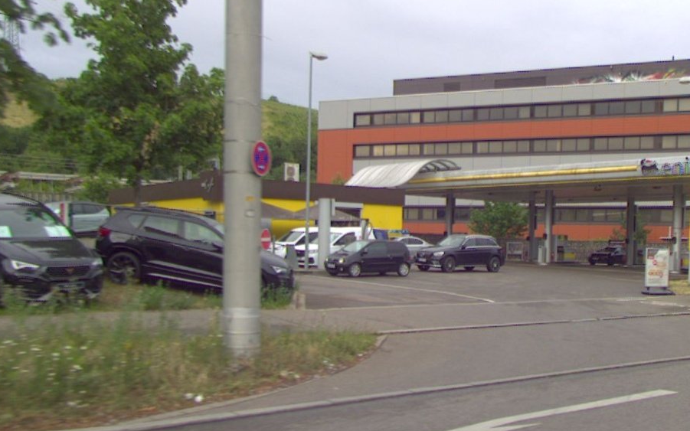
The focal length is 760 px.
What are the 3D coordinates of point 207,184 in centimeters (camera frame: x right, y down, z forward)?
(-700, -147, 3970)

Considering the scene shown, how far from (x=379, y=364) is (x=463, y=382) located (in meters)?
1.31

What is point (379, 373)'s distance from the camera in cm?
934

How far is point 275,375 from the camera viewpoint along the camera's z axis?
8.63 meters

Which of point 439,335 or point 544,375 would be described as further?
point 439,335

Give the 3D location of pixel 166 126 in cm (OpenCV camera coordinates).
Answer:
(-386, -185, 1711)

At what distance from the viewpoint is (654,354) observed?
11.8 meters

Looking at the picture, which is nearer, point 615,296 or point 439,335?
point 439,335

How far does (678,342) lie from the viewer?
13.1m

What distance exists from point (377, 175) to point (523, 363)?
40.0 m

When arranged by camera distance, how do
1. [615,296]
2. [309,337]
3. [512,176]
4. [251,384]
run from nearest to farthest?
1. [251,384]
2. [309,337]
3. [615,296]
4. [512,176]

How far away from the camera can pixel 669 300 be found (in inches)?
816

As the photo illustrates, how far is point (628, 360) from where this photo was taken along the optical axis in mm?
11117

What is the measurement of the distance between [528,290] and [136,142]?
12.4m

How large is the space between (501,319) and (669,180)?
3101cm

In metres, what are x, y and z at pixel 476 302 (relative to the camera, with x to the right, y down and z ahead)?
(3.19, 2.03, 18.01)

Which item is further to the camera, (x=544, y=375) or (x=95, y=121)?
(x=95, y=121)

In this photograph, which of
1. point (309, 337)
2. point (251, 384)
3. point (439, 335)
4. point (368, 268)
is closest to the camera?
point (251, 384)

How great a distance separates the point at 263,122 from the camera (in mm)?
9689

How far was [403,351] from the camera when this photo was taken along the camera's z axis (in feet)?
36.1

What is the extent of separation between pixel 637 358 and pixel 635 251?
4531 centimetres

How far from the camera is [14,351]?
27.3ft

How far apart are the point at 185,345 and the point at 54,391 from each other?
2.45 m
